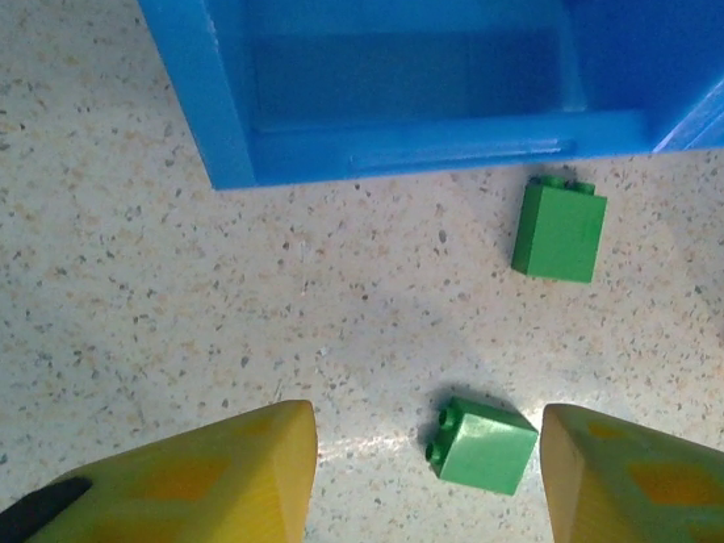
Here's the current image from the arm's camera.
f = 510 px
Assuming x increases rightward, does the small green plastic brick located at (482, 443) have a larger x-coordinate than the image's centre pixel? yes
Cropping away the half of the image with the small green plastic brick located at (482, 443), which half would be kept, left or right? left
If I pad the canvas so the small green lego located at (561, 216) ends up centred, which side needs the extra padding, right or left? right
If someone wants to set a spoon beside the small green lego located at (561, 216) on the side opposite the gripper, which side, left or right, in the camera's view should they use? right
